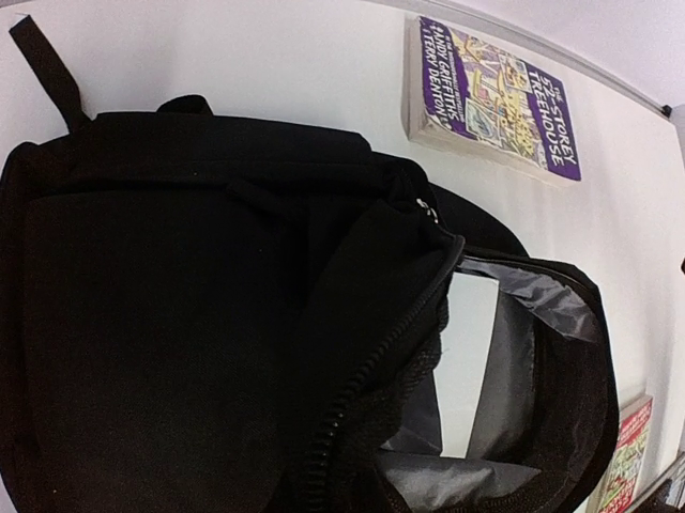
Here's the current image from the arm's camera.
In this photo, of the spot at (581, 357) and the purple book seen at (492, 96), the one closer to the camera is the spot at (581, 357).
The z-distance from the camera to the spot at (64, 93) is 218 mm.
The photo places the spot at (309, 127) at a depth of 223 mm.
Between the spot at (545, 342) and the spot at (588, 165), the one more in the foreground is the spot at (545, 342).
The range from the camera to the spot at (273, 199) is 199 mm.
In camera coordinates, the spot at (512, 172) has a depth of 326 mm.
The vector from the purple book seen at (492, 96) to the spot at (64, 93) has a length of 373 mm.
